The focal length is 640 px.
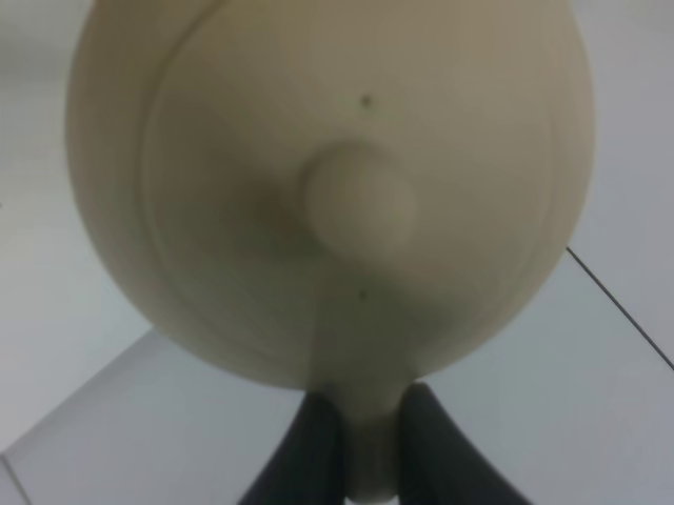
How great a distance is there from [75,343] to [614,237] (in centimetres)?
34.7

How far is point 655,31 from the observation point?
0.453 metres

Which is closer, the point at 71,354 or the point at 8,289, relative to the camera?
the point at 8,289

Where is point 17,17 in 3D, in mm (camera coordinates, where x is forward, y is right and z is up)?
(164, -82, 60)

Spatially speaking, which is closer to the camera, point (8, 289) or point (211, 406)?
point (8, 289)

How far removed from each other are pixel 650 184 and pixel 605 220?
0.124ft

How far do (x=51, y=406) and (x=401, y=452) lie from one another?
411 mm

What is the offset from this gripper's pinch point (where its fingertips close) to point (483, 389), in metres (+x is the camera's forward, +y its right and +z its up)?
(0.299, 0.091, -0.059)

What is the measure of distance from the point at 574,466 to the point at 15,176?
14.02 inches

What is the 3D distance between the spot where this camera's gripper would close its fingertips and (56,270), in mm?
214

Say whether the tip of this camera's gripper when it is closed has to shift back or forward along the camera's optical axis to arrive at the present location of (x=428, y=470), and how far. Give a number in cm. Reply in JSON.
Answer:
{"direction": "back", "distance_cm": 3.2}

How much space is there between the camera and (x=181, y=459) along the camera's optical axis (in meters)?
0.467

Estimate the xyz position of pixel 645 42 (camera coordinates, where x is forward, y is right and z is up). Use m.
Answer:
(0.452, 0.213, 0.147)

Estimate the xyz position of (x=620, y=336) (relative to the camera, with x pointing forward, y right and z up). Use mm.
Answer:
(416, 181, -53)

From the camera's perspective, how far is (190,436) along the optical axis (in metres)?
0.470

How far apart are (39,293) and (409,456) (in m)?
0.247

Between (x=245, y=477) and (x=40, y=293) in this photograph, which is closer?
(x=40, y=293)

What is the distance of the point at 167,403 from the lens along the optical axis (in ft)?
1.575

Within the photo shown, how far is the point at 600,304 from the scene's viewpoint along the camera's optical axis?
0.421 metres

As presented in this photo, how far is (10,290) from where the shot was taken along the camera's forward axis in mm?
280

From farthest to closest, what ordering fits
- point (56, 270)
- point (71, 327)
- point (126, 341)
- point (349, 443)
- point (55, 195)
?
point (126, 341) → point (71, 327) → point (56, 270) → point (55, 195) → point (349, 443)

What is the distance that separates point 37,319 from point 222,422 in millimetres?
184

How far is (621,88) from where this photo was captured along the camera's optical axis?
17.55 inches

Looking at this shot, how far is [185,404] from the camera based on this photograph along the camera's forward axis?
18.76 inches

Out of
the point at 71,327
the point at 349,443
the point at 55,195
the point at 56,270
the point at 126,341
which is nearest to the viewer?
the point at 349,443

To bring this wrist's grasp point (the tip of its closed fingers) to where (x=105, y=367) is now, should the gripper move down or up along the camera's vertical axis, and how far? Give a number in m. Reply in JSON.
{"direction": "down", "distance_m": 0.051}

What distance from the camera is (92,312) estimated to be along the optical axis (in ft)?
1.171
